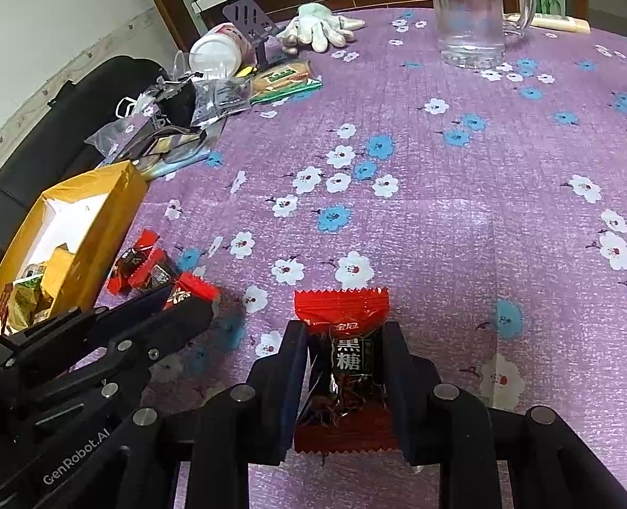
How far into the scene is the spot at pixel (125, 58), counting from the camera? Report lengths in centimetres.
Approx. 111.0 cm

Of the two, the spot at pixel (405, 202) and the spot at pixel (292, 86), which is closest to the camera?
The spot at pixel (405, 202)

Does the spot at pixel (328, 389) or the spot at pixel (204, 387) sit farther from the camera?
The spot at pixel (204, 387)

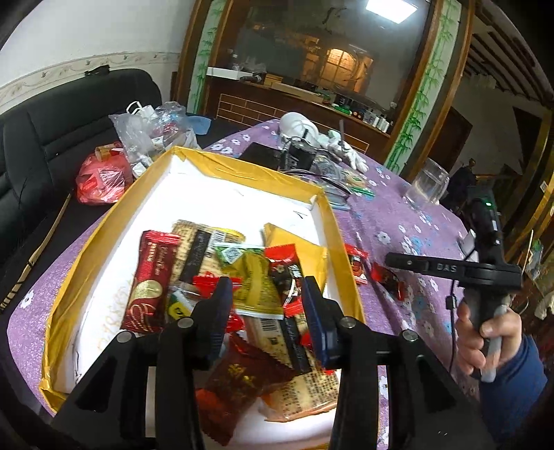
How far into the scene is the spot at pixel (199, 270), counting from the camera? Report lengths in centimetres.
Approx. 16.6 cm

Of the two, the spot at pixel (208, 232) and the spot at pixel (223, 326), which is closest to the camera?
The spot at pixel (223, 326)

